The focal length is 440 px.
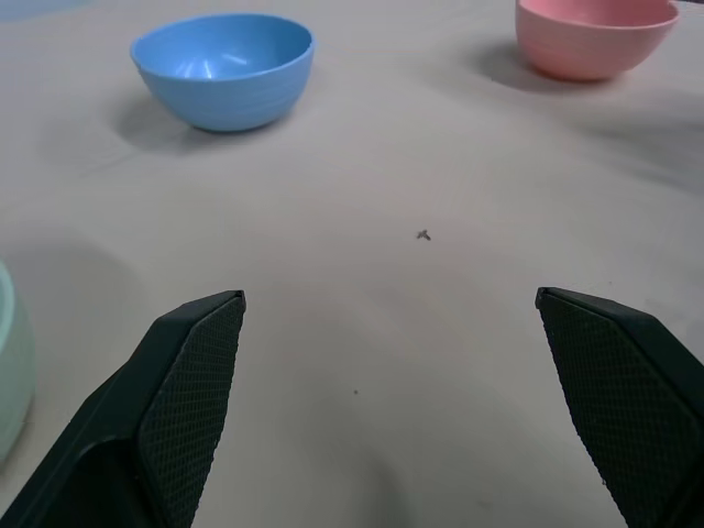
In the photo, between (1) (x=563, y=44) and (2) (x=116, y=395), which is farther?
(1) (x=563, y=44)

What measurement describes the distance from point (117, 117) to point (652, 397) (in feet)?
1.357

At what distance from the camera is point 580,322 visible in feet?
0.277

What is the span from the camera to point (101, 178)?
303 millimetres

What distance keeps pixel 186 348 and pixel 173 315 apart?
0.044ft

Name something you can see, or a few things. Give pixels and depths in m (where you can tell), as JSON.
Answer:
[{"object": "pink bowl", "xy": [593, 35], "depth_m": 0.342}, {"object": "blue bowl", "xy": [224, 72]}]

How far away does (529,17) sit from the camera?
1.193 feet

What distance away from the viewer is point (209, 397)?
78mm

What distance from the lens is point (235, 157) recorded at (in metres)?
0.311

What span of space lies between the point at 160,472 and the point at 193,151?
29.9 centimetres

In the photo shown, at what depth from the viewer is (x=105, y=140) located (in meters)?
0.338

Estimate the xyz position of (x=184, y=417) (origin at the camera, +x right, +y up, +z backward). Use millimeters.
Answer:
(-26, -24, -67)

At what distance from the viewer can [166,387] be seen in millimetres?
62

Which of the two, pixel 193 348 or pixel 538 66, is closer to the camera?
pixel 193 348

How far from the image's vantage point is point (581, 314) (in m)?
0.084

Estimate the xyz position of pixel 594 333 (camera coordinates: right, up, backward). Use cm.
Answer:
(4.5, -1.3, -8.0)
